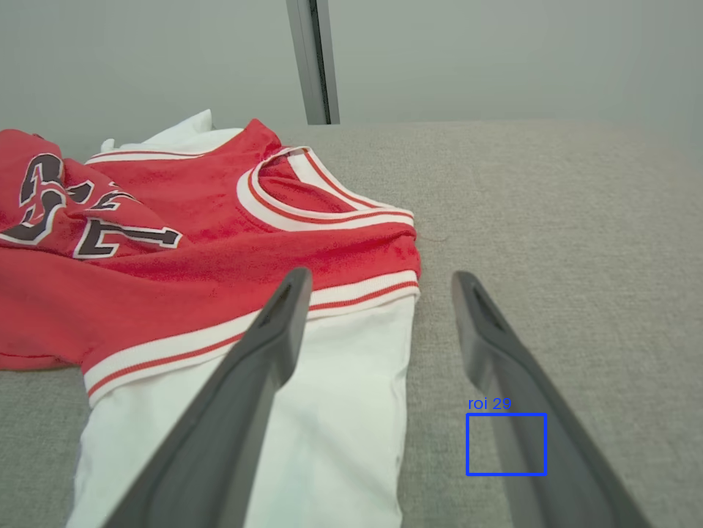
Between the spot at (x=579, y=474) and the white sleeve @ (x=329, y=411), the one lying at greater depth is the white sleeve @ (x=329, y=411).
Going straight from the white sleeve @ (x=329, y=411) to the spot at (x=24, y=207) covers 9.4 in.
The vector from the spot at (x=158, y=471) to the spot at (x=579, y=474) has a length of 2.6 in.
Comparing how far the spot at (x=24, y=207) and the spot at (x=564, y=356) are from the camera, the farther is the spot at (x=24, y=207).
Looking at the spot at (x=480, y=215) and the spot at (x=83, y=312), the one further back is the spot at (x=480, y=215).
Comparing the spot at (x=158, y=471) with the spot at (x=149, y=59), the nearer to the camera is the spot at (x=158, y=471).
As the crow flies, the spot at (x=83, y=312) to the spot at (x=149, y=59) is 25.3 in.
